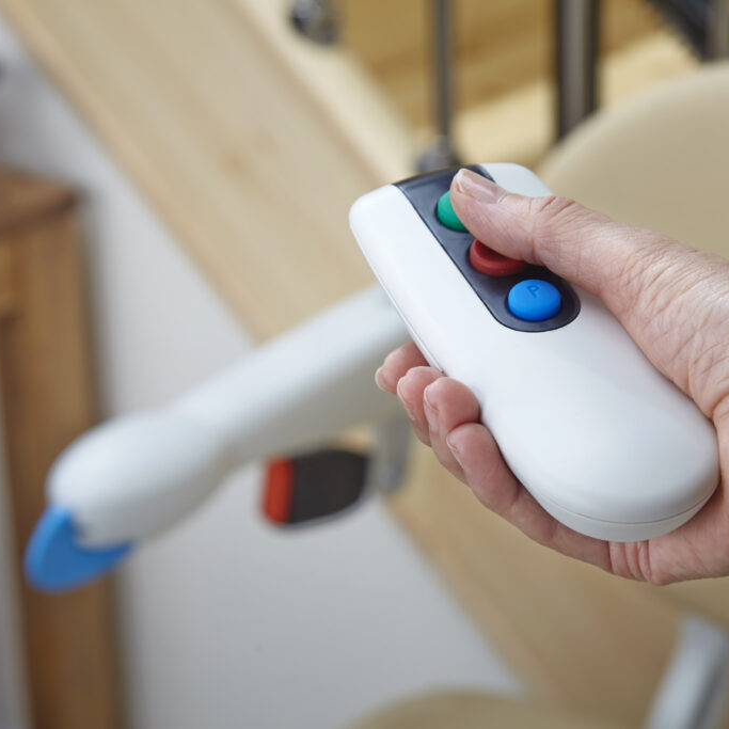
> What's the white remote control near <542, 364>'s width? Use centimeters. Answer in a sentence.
The real width of the white remote control near <542, 364> is roughly 4.8 centimeters.
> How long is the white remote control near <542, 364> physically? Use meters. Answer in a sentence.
The real-world length of the white remote control near <542, 364> comes to approximately 0.130 meters.
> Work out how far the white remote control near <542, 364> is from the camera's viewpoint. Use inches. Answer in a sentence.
The estimated depth of the white remote control near <542, 364> from the camera is 20.4 inches.
